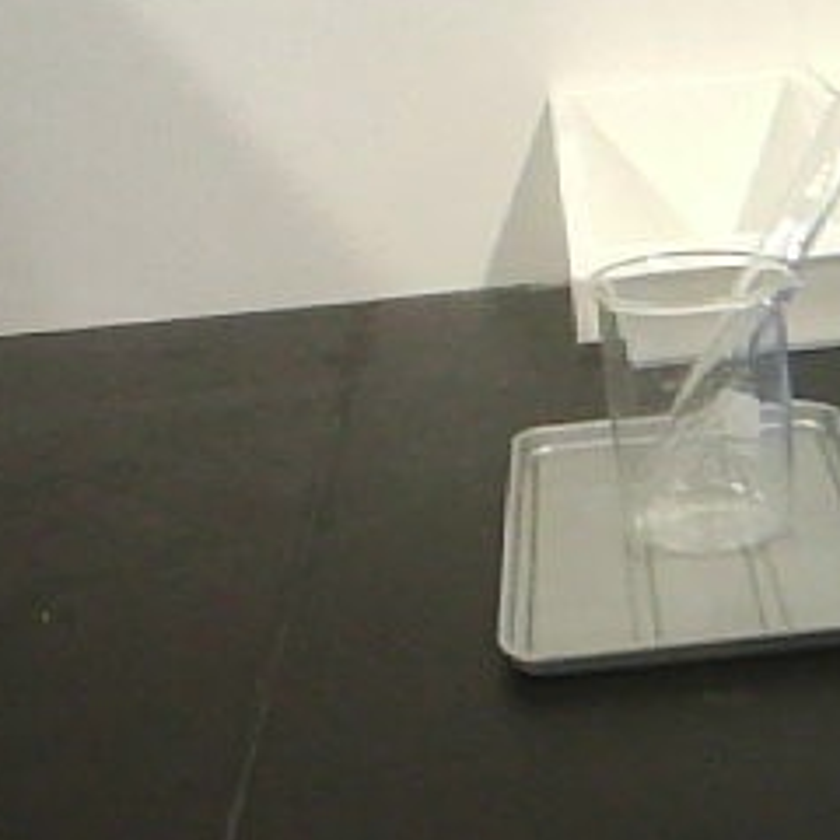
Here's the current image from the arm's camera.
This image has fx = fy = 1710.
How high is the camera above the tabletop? 10.1 inches.
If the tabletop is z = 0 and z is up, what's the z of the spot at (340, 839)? 0.0 inches.
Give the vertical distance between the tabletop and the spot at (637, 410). 2.3 inches.
